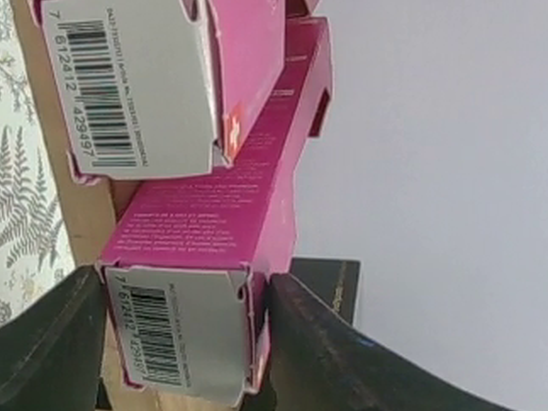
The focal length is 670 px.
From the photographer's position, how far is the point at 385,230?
656 millimetres

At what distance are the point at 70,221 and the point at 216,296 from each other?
44 millimetres

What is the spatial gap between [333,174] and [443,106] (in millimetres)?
117

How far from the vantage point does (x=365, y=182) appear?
61.7 centimetres

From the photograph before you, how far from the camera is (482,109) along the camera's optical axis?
54.2cm

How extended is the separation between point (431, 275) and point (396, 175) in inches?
5.58

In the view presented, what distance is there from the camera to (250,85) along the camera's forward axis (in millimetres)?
130

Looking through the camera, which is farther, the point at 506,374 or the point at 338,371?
the point at 506,374

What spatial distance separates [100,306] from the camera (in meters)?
0.14

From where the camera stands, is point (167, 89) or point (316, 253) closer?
point (167, 89)

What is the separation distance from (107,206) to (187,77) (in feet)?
0.16

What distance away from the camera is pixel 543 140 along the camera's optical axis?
55.1cm

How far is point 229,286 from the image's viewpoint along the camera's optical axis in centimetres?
12.8

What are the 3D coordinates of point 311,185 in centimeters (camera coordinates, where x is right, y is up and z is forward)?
(3.3, 1.8, 62.9)

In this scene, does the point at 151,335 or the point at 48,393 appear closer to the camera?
the point at 48,393

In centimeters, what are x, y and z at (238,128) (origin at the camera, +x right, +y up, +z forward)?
(-0.7, 1.4, 12.3)

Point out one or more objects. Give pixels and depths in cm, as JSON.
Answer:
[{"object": "pink box", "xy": [201, 226], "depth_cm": 13.8}]

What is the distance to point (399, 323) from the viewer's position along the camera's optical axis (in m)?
0.77
